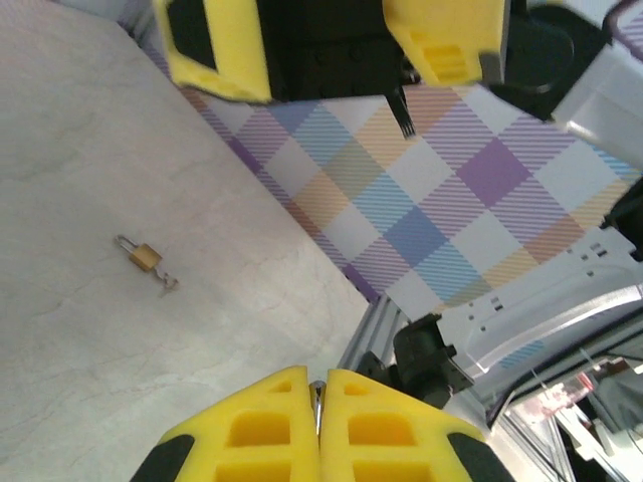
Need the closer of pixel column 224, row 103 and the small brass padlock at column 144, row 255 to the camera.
The small brass padlock at column 144, row 255
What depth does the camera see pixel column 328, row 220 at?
31 inches
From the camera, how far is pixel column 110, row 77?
23 inches
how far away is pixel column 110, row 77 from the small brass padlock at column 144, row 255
14 inches
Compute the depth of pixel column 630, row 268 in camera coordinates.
14 inches
